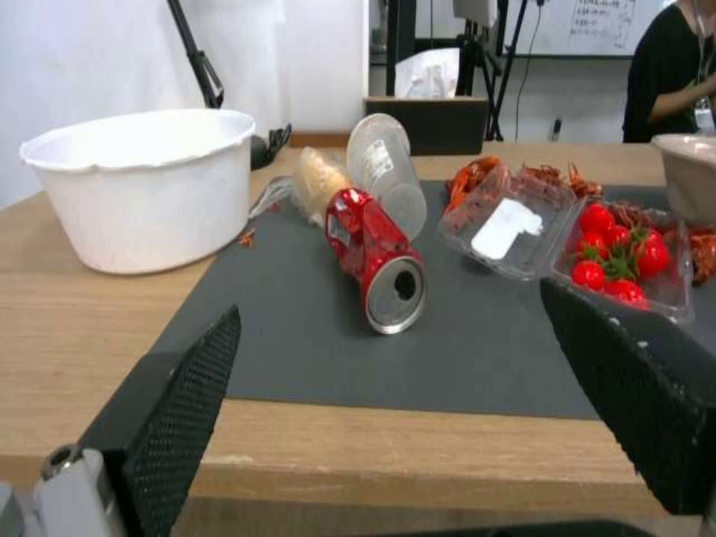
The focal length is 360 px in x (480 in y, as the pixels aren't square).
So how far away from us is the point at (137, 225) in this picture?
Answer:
About 0.342 m.
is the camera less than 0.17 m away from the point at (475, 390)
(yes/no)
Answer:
No.
